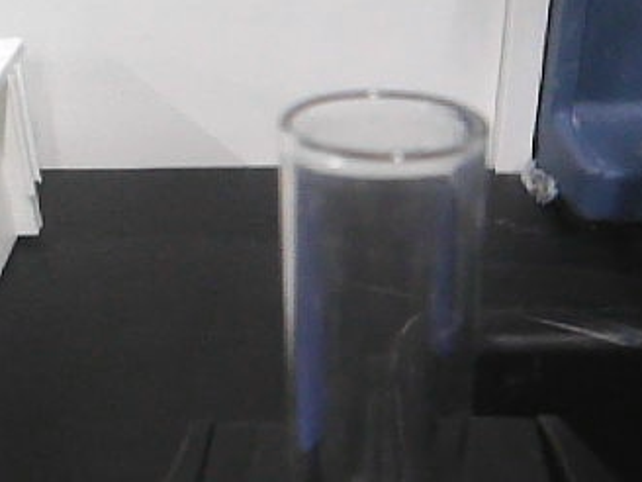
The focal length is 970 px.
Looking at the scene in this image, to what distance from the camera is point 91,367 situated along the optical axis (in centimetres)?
48.0

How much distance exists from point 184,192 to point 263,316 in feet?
0.493

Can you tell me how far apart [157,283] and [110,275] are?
2.8 cm

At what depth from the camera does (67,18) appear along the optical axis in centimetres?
61.5

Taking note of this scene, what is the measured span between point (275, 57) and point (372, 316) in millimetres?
557

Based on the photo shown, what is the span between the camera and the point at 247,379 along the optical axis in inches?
18.48

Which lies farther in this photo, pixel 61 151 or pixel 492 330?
pixel 61 151

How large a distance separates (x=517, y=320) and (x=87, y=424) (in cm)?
22.2

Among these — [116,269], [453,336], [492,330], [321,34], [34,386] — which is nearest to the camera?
[453,336]

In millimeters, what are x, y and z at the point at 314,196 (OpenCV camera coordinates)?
(-1, -4, 87)

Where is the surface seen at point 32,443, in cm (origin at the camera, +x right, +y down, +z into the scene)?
(-12.6, 8.9, 43.5)

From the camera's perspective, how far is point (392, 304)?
0.293ft

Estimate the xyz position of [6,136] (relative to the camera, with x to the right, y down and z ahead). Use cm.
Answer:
(-17.1, -5.7, 54.1)

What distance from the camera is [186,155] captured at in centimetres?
66.6

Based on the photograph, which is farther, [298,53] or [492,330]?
[298,53]

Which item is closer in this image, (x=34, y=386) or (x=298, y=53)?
(x=34, y=386)

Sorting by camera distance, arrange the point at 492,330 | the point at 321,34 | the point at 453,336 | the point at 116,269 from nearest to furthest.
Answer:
the point at 453,336 → the point at 492,330 → the point at 116,269 → the point at 321,34

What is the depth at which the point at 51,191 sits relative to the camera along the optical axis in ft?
2.095

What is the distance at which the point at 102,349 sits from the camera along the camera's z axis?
1.615ft

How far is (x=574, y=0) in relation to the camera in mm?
588

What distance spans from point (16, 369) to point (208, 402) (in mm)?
98

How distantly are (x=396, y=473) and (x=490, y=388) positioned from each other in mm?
389

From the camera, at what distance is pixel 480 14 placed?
2.031 ft
